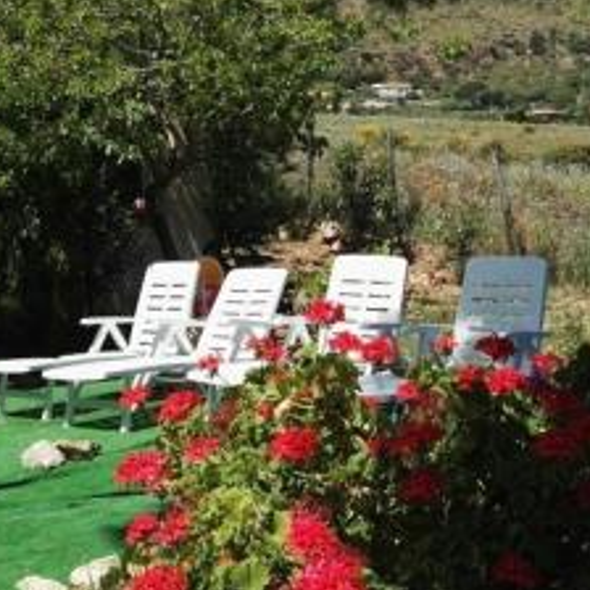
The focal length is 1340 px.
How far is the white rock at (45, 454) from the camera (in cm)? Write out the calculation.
Endpoints: (19, 459), (65, 455)
Physical span: about 22.9 cm
Span in the image = sqrt((65 - 19)^2 + (459 - 455)^2) = 46 px
Depth = focal length * physical span / span in the image = 1340 * 22.9 / 46 = 667.1 cm
